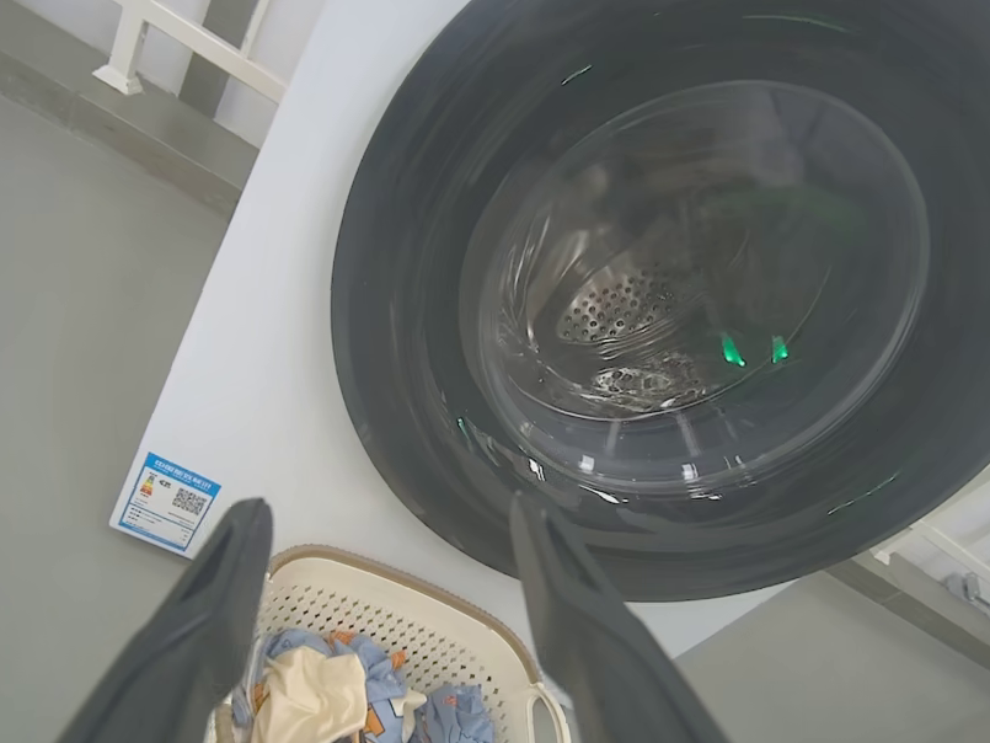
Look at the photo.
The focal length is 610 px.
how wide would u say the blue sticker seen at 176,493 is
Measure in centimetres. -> roughly 6.5 cm
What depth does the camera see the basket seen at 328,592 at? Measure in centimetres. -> It's roughly 56.6 cm from the lens.
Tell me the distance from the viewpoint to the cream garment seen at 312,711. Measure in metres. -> The camera is 0.496 m from the cream garment seen at 312,711.
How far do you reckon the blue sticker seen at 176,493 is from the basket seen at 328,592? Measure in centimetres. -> Best guess: 16.4 cm.
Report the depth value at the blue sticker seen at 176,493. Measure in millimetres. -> The camera is 534 mm from the blue sticker seen at 176,493.
